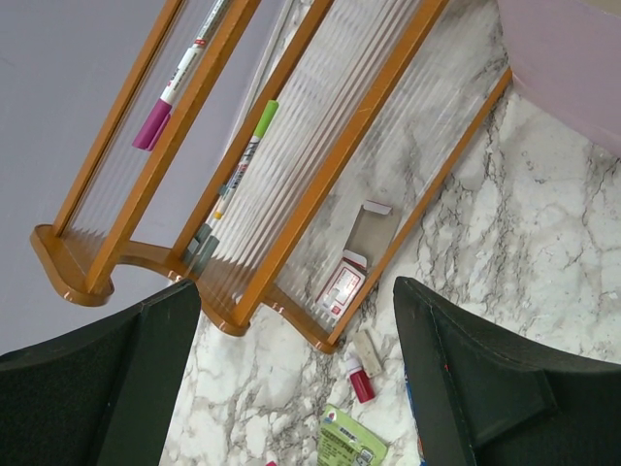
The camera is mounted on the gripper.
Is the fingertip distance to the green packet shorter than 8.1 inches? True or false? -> false
